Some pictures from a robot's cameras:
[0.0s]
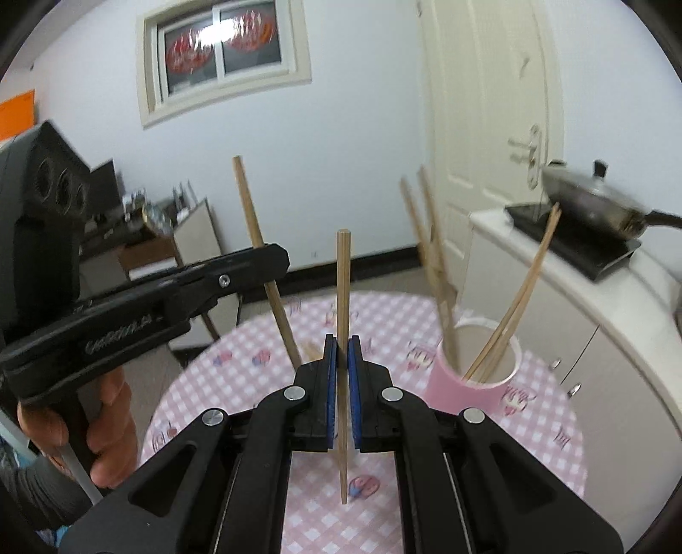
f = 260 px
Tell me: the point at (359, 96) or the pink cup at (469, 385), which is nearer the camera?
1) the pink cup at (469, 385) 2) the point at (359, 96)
1

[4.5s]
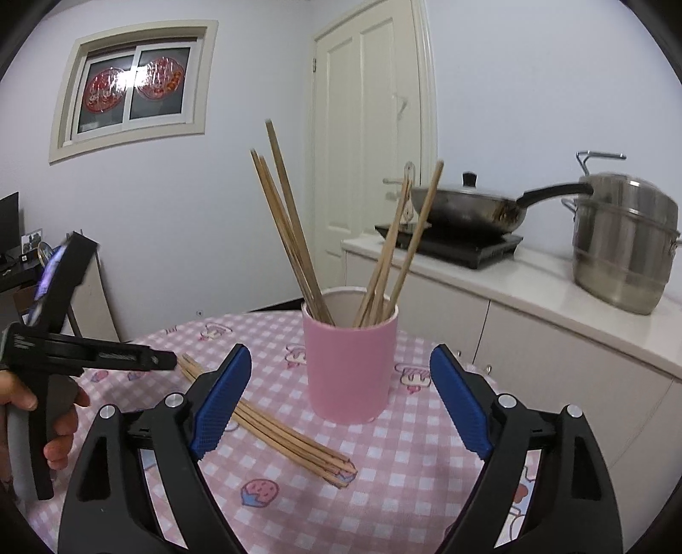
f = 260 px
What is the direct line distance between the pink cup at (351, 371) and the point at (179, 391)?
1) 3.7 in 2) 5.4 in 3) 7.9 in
3

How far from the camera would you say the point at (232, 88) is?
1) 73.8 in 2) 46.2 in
2

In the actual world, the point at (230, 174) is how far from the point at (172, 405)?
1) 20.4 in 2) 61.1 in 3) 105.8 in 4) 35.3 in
2

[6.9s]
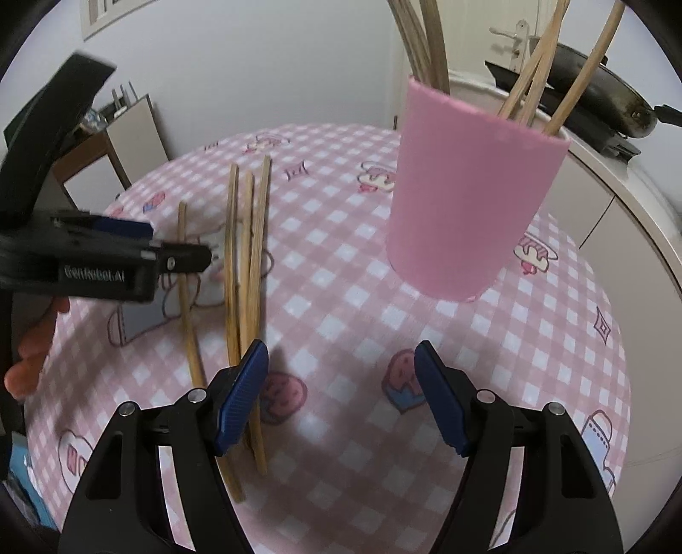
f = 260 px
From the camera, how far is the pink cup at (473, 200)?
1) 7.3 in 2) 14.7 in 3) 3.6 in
3

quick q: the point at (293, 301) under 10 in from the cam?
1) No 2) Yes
2

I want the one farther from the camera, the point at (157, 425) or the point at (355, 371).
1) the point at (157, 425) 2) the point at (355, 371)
2

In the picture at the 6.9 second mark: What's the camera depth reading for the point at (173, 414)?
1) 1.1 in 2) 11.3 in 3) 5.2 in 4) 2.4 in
4

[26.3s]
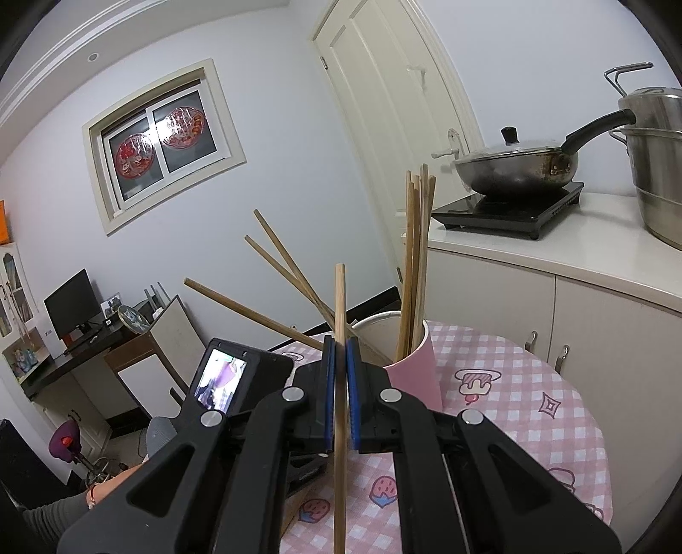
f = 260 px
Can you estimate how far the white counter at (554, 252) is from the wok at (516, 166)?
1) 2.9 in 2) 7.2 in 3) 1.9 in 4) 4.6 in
2

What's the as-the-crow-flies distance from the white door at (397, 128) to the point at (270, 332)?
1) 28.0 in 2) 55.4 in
2

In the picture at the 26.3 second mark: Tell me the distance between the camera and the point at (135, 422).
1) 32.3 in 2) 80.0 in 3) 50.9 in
3

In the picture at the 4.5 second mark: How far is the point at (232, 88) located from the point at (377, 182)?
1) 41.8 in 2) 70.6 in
1

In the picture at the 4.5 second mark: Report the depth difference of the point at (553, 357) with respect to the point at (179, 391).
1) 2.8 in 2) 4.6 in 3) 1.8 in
3

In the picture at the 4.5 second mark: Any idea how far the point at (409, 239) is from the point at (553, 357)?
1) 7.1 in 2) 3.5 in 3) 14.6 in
3

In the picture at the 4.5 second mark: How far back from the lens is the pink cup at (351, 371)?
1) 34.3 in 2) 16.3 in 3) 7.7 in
3

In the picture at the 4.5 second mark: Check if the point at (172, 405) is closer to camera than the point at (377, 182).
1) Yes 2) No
1

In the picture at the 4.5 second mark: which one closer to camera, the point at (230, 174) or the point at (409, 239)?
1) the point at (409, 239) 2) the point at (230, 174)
1

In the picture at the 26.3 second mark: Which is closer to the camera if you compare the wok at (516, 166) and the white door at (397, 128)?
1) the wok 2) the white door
1

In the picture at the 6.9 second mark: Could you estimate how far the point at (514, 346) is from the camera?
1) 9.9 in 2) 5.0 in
2

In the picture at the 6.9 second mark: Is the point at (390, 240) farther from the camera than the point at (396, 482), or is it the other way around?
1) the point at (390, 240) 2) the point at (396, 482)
1

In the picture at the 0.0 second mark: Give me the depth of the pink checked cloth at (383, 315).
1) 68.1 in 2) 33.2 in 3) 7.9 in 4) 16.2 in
4

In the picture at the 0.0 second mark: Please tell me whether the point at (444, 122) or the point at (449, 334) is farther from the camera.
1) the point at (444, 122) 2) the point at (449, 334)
1

